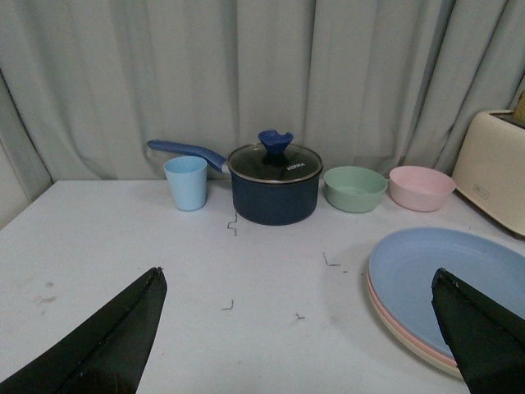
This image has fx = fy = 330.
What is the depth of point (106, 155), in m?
0.676
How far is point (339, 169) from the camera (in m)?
0.676
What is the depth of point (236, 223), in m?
0.585
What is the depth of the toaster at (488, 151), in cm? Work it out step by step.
Actual size ≈ 19.1 cm
Edges: (488, 112), (488, 214)
Apparent size = 214 - 112 = 102 px
Depth = focal length × actual size / apparent size = 330 × 19.1 / 102 = 61.8 cm
